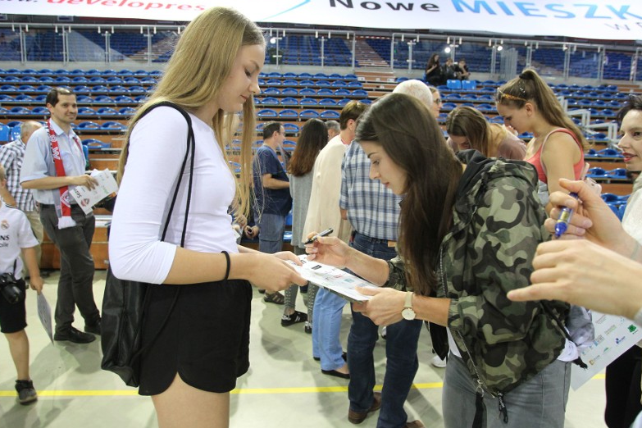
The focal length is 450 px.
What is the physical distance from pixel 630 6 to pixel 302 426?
12663mm

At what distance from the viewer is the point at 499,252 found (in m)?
1.05

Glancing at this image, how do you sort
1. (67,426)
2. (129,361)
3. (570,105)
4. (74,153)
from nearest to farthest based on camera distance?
1. (129,361)
2. (67,426)
3. (74,153)
4. (570,105)

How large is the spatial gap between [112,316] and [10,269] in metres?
2.18

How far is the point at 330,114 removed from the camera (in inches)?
396

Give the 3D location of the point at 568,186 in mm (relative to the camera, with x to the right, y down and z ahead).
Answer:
(584, -65, 1050)

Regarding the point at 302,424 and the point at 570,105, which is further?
the point at 570,105

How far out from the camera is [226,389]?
3.75 feet

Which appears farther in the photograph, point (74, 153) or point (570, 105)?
point (570, 105)

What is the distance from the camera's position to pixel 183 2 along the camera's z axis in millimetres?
9780

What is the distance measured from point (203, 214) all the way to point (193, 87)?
0.31 metres

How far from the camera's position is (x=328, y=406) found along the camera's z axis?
278cm

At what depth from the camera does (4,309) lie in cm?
266

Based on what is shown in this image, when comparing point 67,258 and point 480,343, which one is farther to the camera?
point 67,258

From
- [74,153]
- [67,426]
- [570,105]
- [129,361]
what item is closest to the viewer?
[129,361]

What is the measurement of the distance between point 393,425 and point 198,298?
66.4 inches

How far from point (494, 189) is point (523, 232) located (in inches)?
4.9

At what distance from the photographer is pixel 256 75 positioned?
1202mm

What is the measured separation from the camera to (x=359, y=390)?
257 centimetres

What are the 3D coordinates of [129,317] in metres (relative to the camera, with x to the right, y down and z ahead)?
(-0.45, 0.25, 1.07)

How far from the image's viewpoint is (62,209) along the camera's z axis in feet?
10.7

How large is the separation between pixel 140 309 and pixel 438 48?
51.0ft

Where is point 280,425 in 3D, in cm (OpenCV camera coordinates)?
(-23, 121, 258)
